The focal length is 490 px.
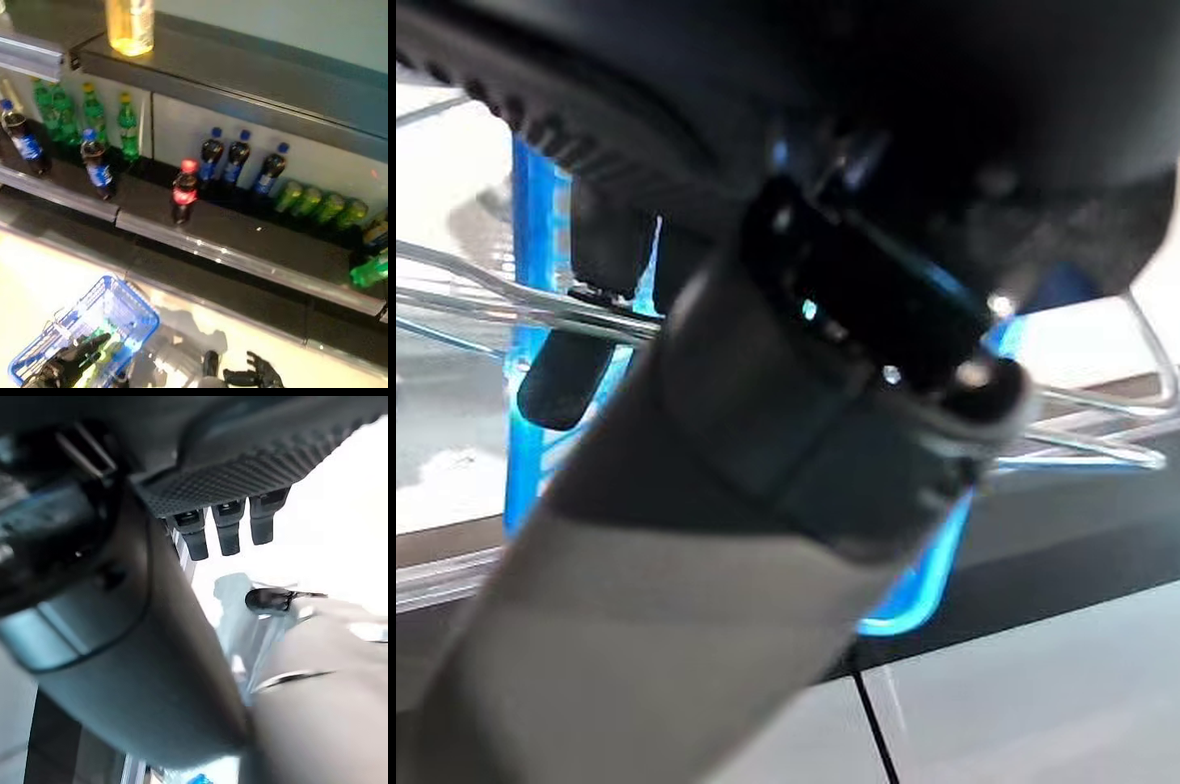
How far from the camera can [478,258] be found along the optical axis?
1.615 ft

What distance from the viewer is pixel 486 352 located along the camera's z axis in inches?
20.67

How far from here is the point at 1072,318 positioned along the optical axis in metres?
0.647

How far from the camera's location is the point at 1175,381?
0.616 meters

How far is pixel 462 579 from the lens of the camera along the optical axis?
1.619 ft

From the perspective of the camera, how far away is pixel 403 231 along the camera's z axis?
472 millimetres

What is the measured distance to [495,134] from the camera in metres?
0.459

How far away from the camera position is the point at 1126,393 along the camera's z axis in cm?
61.9

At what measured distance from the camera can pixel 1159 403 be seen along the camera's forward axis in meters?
0.585
